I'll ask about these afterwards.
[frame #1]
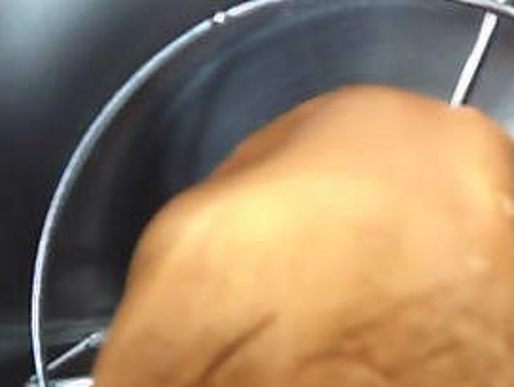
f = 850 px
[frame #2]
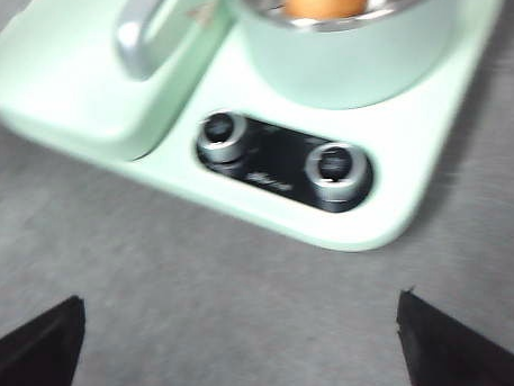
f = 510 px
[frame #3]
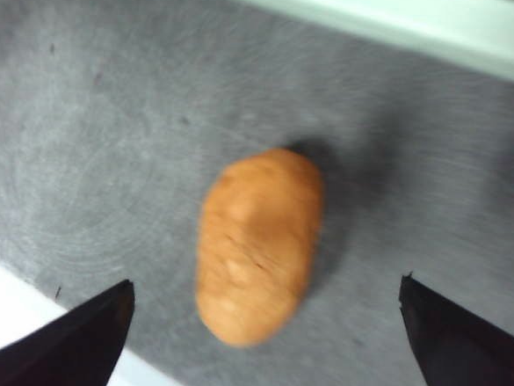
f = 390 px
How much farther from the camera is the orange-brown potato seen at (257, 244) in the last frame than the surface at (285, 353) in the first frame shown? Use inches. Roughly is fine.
3

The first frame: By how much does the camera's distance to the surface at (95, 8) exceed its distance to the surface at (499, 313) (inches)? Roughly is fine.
2

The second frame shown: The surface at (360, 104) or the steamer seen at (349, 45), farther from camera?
surface at (360, 104)

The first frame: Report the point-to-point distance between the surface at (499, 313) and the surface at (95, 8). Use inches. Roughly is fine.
3

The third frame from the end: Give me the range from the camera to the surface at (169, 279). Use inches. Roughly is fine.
3

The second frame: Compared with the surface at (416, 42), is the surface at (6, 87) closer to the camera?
No

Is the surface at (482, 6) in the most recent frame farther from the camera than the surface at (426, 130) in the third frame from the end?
Yes

